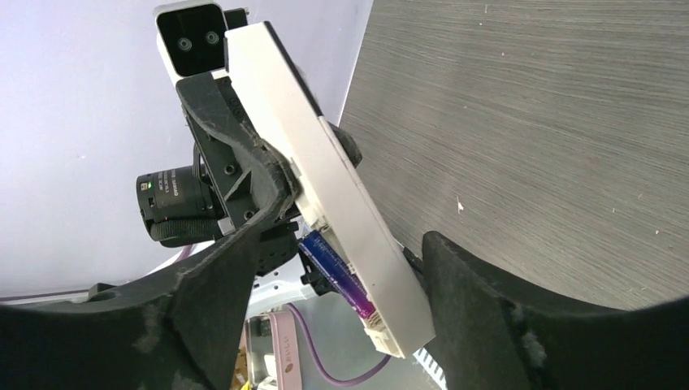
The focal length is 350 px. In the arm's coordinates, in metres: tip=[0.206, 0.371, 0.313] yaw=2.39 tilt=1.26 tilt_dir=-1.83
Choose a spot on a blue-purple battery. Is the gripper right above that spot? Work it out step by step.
Blue-purple battery: pixel (314, 245)
Where the gripper would land: (339, 235)
Offset right in the picture ≈ -0.004 m
Offset up in the picture ≈ -0.004 m
Picture right, in the arm's axes = (cos(yaw), sin(yaw)) = (cos(2.39), sin(2.39)) = (-0.731, 0.683)
Picture up, in the arm's axes = (-sin(yaw), cos(yaw)) = (-0.683, -0.731)
Move = offset right · picture right + offset up · picture up = -0.004 · (-0.731, 0.683) + (-0.004) · (-0.683, -0.731) = (0.006, 0.000) m
Goal = tip + move = (0.206, 0.371) + (0.006, 0.000) = (0.212, 0.371) m
Length of the move = √(0.006² + 0.000²) = 0.006 m
Lined up (within 0.02 m)? 0.006 < 0.02, so yes
